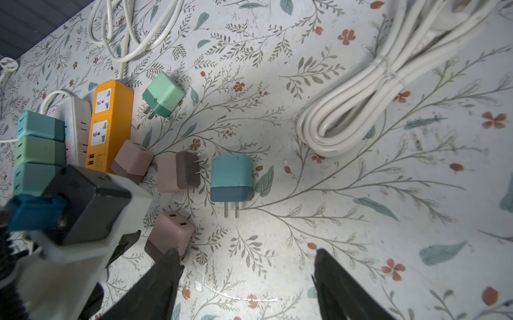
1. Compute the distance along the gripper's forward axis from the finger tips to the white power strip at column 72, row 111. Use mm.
About 247 mm, forward only.
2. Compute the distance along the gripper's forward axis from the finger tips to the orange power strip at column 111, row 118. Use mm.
About 200 mm, forward only.
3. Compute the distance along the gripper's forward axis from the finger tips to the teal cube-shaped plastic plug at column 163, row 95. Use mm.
About 188 mm, forward only.
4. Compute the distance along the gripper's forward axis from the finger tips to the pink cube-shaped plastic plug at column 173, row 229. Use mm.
About 83 mm, forward only.
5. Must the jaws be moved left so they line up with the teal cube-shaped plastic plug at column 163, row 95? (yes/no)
Yes.
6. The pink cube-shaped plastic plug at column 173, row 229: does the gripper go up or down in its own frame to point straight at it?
For pointing at the pink cube-shaped plastic plug at column 173, row 229, the required vertical shift in the gripper's frame is down.
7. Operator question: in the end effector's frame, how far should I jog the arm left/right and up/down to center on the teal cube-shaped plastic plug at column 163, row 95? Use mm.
Move the gripper 116 mm to the left and 49 mm up.
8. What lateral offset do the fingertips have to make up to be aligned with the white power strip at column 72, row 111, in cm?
Roughly 30.8 cm to the left.
